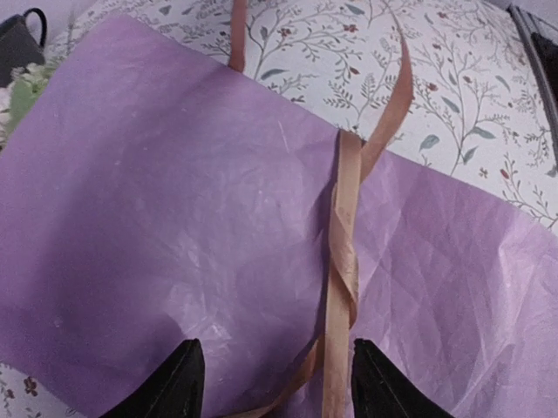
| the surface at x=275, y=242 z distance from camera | 13 cm |
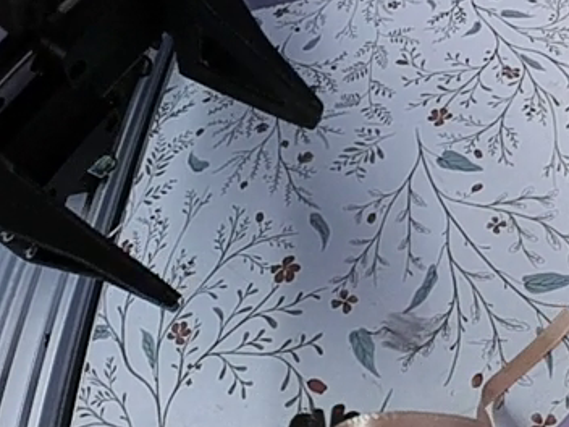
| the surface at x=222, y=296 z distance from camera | 34 cm |
